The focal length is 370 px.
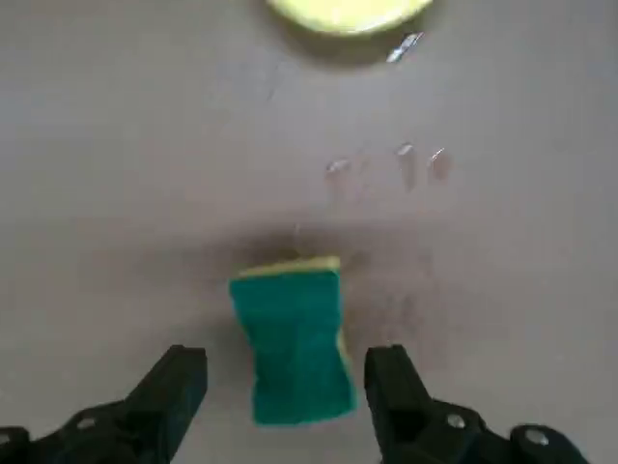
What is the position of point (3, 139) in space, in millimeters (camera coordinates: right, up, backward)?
(-201, 63, -242)

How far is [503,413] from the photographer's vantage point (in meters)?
0.27

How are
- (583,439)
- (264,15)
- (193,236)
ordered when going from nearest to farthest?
1. (264,15)
2. (193,236)
3. (583,439)

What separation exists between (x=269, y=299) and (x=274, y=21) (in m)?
0.17

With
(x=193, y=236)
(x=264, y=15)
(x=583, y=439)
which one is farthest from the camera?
(x=583, y=439)

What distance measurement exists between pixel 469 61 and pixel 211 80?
15.9 centimetres

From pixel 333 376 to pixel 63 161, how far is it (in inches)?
8.82

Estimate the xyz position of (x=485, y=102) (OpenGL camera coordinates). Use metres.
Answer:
(0.108, 0.083, -0.231)

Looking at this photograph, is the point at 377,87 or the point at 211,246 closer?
the point at 377,87

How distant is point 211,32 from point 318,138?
0.09 meters

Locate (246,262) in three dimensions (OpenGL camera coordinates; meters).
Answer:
(-0.044, -0.018, -0.253)

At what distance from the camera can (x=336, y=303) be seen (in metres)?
0.22

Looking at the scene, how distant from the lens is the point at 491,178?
239 mm

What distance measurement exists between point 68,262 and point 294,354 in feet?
0.56

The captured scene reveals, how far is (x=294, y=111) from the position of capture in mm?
235

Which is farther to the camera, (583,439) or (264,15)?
(583,439)

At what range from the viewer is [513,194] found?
0.24 metres

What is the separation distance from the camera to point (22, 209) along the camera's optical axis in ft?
0.82

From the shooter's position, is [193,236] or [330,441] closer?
[193,236]

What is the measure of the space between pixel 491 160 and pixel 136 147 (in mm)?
229

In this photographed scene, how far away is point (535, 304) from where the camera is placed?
0.832 ft

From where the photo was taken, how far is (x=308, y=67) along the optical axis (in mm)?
230

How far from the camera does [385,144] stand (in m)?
0.24
